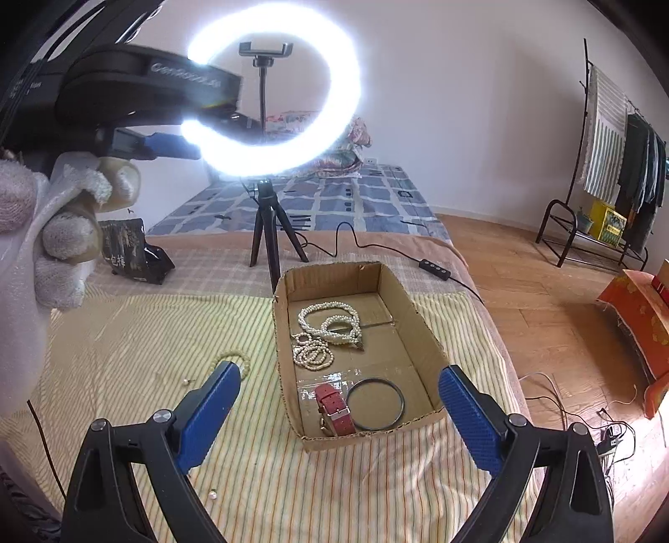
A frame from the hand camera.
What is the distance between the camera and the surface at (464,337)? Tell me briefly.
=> Around 36.3cm.
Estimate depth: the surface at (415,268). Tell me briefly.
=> About 51.9cm.
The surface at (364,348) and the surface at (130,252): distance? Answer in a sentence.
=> They're about 52.7cm apart.
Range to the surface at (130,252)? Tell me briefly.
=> Approximately 42.8cm.
